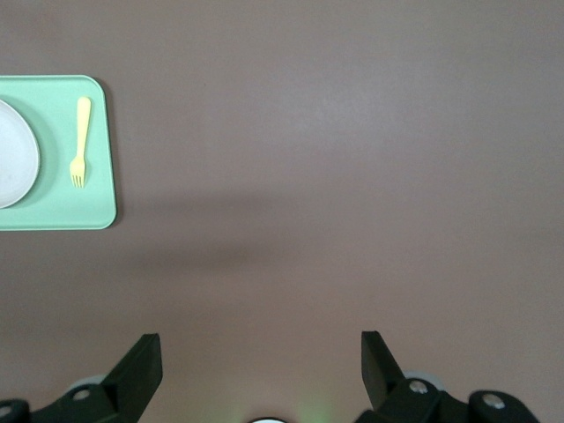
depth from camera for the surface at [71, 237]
Somewhere near 63 cm.
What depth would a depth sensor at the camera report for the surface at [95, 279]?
Somewhere near 65 cm.
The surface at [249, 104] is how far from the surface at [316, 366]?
Close to 52 cm.
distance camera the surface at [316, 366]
It's 68 cm away.
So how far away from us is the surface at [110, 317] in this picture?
66 cm.
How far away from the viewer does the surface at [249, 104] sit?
Approximately 58 cm.
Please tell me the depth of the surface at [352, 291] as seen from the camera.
Estimated at 65 cm.
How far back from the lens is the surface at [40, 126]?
Close to 59 cm.
